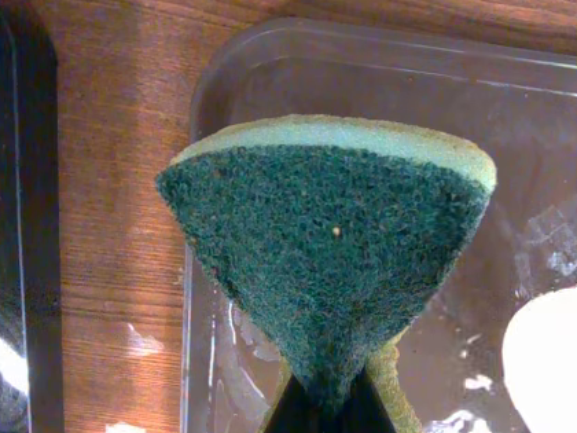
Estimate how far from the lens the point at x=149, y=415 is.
27.5 cm.

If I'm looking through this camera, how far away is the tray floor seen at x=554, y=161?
21.9 cm.

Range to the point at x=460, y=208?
7.3 cm.

